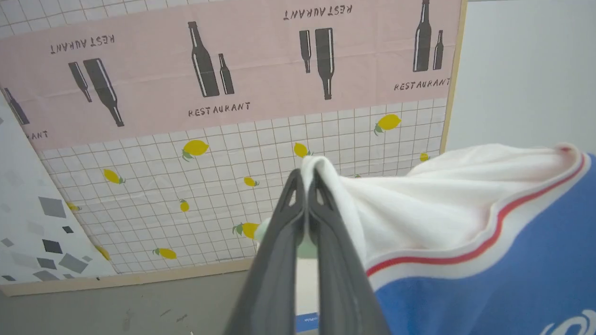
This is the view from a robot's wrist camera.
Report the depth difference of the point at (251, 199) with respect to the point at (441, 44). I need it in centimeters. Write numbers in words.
Seventeen centimetres.

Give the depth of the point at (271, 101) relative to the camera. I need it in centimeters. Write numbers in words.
Sixty-five centimetres.

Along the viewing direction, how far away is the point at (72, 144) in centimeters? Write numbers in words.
Sixty-five centimetres.

